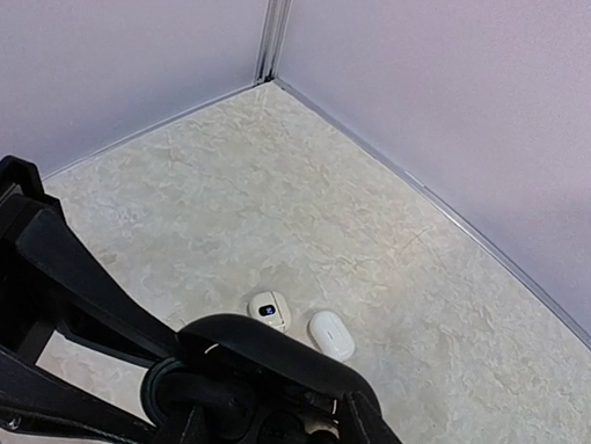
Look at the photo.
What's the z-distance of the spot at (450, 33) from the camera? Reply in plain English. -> Close to 0.518 m.
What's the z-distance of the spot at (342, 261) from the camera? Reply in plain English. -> Close to 0.545 m.
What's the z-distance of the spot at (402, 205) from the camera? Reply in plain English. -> Close to 0.640 m.
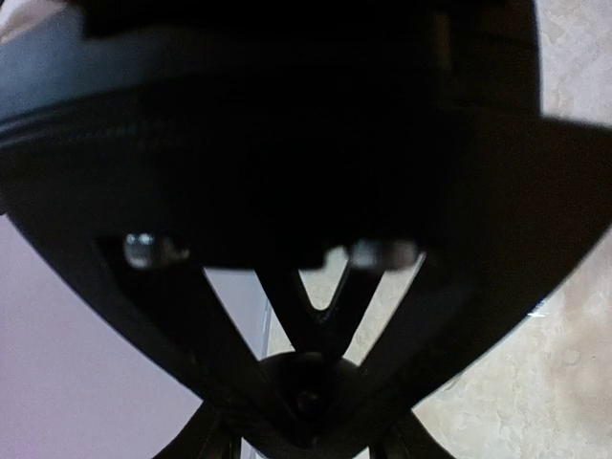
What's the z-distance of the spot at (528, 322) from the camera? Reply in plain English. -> Close to 0.269 m.
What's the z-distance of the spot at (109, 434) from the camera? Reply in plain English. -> Close to 0.419 m.
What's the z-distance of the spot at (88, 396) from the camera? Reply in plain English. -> Close to 0.409 m.
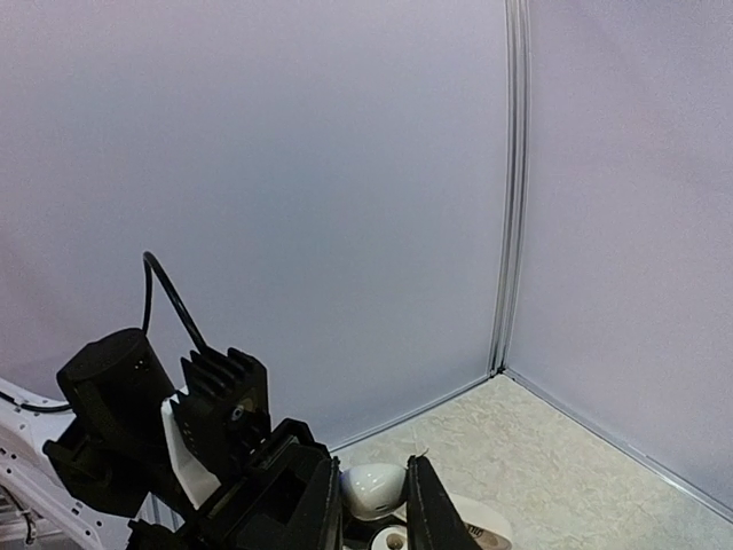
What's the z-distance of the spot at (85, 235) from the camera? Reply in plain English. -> Close to 0.396 m.
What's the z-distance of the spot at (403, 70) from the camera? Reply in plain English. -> Close to 0.540 m.
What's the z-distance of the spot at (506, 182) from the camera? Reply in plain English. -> Close to 0.722 m.
